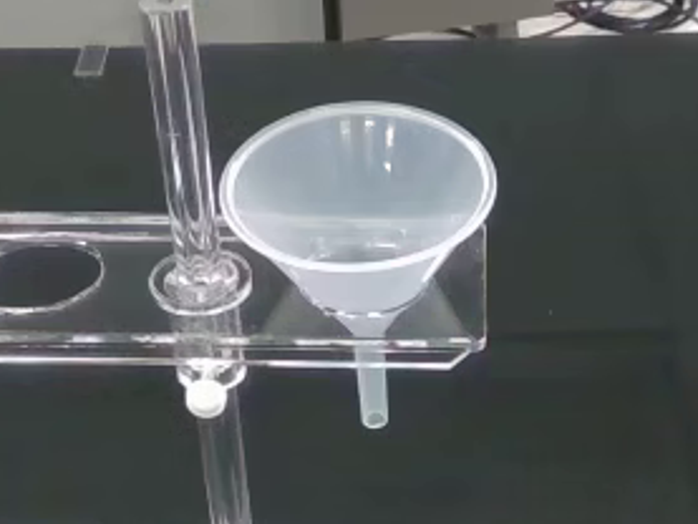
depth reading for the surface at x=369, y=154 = 531 mm
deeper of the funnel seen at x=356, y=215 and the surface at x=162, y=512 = the surface at x=162, y=512
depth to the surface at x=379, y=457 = 725 mm
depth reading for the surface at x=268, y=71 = 1033 mm
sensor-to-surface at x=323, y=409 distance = 753 mm
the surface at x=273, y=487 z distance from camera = 709 mm
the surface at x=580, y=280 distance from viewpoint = 836 mm
